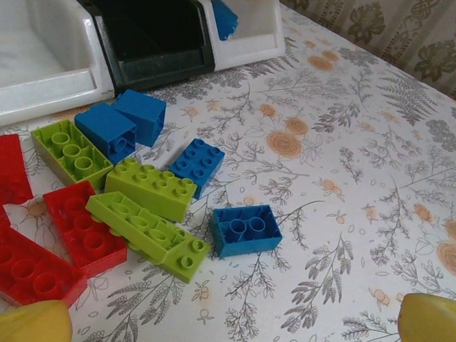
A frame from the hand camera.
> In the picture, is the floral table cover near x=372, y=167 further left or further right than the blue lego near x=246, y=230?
Right.
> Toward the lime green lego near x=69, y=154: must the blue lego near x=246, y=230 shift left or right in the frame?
Left.
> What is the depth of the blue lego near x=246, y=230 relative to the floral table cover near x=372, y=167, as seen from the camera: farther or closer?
Closer.
